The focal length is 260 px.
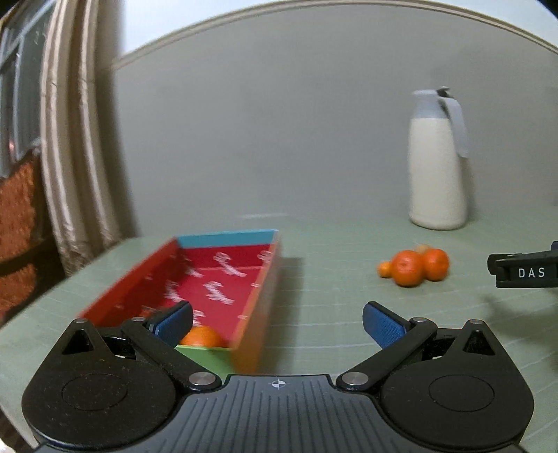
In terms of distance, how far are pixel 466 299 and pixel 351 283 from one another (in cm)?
15.2

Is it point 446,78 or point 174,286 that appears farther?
point 446,78

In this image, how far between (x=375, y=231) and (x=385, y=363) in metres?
0.45

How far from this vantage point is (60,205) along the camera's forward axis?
0.55 meters

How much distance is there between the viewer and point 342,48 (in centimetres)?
46.5

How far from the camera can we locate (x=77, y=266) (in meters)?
0.59

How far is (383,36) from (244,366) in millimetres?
682

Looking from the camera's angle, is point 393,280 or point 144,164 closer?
point 393,280

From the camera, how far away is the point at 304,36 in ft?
1.54

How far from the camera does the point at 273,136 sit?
0.57 metres

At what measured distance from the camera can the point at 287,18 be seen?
456 millimetres

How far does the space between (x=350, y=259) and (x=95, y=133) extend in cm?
74.2

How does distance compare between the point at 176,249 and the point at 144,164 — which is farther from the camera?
the point at 144,164

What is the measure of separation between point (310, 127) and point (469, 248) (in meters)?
0.41

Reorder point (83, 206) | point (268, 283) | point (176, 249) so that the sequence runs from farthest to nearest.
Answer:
point (83, 206) → point (176, 249) → point (268, 283)

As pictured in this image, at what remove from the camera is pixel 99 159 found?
0.60m

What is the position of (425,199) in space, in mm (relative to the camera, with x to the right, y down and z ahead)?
(282, -79, 438)

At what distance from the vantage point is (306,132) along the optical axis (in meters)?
0.55

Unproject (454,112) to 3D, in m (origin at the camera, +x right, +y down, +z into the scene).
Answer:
(0.298, -0.218, 0.327)

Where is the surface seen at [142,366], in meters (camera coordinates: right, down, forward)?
(-0.038, 0.035, 0.060)

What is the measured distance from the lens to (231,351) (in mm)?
153

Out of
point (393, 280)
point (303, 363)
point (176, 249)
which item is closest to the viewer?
point (303, 363)

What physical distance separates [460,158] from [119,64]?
927 mm
